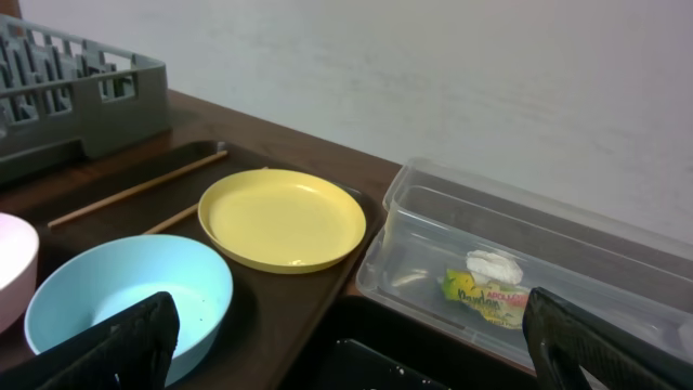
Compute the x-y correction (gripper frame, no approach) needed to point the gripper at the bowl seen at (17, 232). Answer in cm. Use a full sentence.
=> It's 24.6 cm left and 6.4 cm down in the gripper's frame.
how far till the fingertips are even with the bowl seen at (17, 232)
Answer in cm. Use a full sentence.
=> The fingertips would draw level with the bowl seen at (17, 232) after a forward move of 15.2 cm.
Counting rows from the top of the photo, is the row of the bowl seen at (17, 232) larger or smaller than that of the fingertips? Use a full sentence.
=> The row number is smaller for the bowl seen at (17, 232).
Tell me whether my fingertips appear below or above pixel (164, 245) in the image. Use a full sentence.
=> In the image, the fingertips are below pixel (164, 245).
